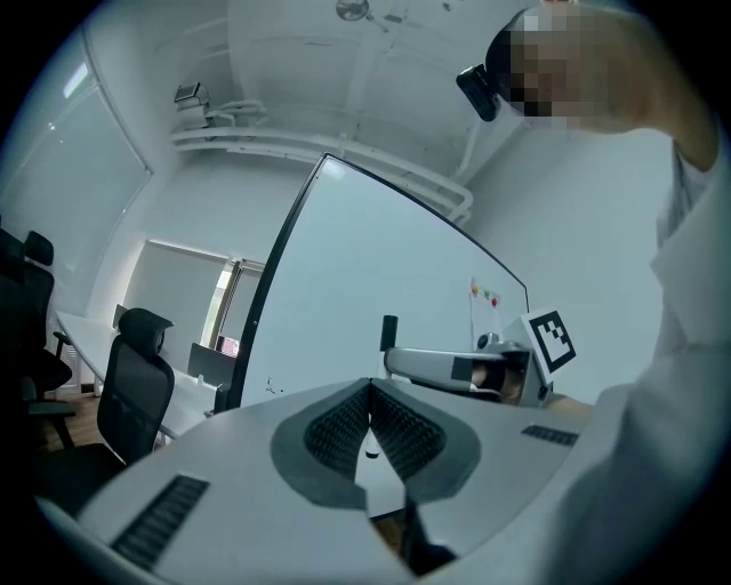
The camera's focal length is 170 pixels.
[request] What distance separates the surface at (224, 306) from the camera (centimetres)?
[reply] 116.2 cm.
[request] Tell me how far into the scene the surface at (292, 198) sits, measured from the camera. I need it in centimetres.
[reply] 139.8 cm.
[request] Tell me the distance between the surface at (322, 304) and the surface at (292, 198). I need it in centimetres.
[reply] 153.8 cm.
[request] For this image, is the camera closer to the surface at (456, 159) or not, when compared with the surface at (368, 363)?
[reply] No.
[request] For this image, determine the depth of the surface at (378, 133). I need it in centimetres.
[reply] 151.2 cm.
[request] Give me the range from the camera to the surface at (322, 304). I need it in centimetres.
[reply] 29.4 cm.
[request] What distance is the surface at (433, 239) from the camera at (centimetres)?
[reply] 45.8 cm.
